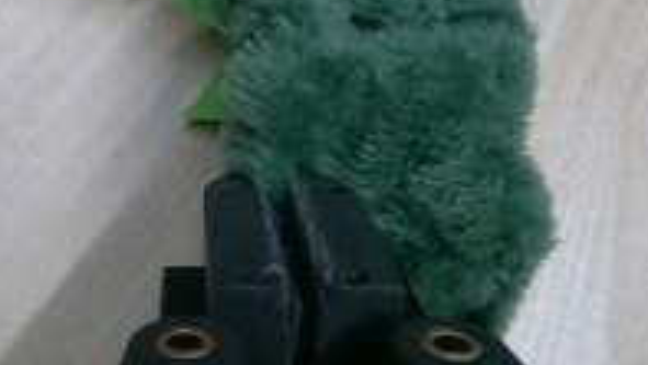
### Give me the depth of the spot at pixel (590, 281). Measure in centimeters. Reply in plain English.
Roughly 14.9 centimeters from the viewpoint.

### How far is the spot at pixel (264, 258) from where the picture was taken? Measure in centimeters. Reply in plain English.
8.0 centimeters, roughly.

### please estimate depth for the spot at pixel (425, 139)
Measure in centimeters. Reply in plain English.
10.3 centimeters or so.

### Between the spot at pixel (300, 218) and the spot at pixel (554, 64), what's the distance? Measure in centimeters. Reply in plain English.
It comes to 10.2 centimeters.

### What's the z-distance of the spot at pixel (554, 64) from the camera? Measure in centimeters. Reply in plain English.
17.0 centimeters, roughly.

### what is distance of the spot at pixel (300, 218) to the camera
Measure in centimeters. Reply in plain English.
About 8.9 centimeters.

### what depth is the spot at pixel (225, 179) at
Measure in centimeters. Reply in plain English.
Roughly 9.8 centimeters.

